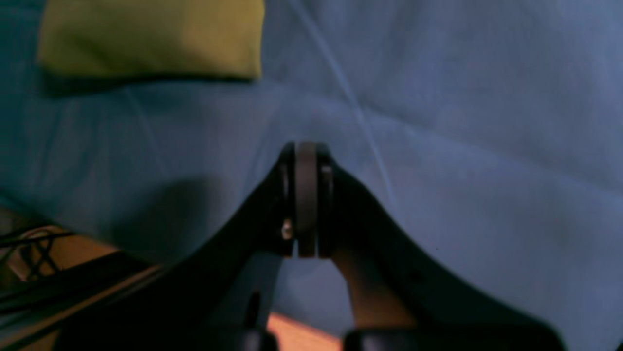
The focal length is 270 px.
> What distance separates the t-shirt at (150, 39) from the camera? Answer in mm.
176 millimeters
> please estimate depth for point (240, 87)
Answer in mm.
189 millimeters
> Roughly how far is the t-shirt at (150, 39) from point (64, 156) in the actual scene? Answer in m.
0.118 meters
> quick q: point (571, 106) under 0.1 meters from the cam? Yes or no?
No
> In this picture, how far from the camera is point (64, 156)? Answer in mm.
205 millimeters
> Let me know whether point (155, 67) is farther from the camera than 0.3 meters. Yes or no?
No
